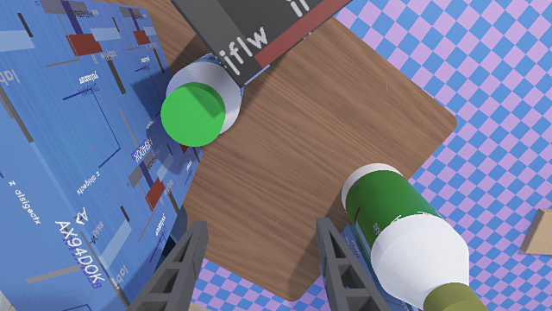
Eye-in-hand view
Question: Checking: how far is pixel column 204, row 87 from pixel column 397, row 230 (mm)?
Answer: 149

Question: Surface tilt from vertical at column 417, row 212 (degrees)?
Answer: 0

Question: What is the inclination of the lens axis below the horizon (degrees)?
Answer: 68

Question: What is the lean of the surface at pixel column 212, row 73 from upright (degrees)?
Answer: 21

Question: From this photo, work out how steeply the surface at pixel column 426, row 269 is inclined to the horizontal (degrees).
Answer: 59

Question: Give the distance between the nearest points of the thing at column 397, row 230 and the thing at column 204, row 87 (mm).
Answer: 123

